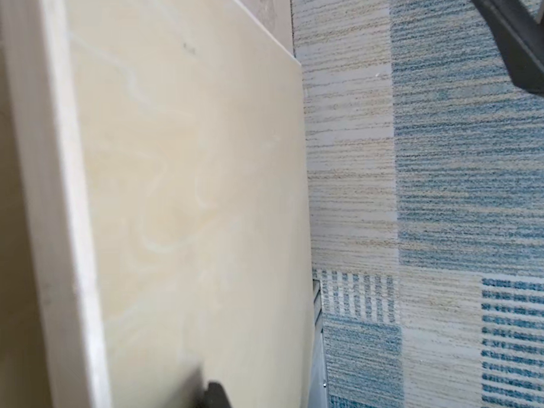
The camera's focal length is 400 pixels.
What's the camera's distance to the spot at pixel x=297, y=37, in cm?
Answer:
Approximately 56.3 cm.
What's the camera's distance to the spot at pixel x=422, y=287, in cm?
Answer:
About 59.6 cm from the camera.
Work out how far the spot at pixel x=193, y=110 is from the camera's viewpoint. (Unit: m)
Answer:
The camera is 0.094 m from the spot at pixel x=193, y=110.
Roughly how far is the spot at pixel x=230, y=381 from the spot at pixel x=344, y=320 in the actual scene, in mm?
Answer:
Just about 538 mm.
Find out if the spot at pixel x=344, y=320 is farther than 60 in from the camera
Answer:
No
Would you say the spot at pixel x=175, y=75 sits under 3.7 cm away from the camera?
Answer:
No
